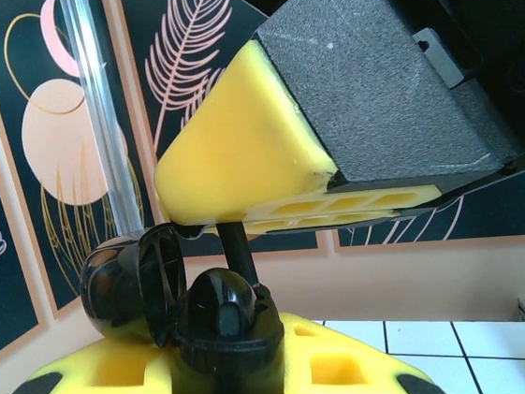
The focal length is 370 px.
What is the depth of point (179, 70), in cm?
73.6
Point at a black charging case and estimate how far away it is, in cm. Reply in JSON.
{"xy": [226, 331], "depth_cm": 6.7}
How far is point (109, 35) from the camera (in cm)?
76.9
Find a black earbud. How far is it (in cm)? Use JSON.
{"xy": [236, 242], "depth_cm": 8.9}
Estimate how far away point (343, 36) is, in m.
0.073
